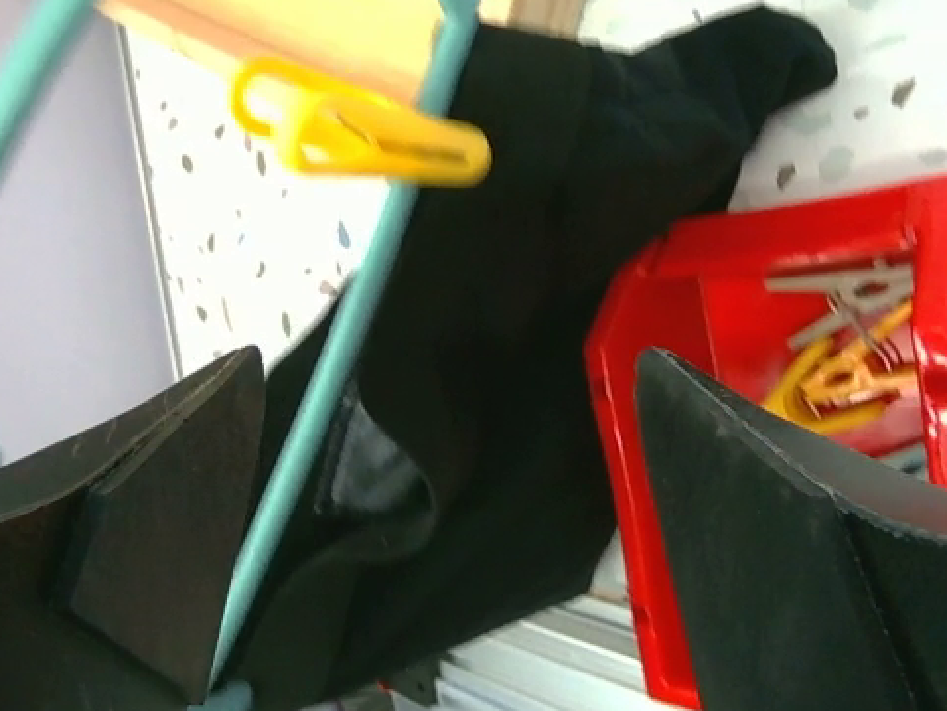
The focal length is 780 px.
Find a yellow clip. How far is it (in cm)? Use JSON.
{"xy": [346, 129], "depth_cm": 14.7}
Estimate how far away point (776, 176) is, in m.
0.31
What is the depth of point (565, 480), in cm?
31.3
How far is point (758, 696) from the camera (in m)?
0.09
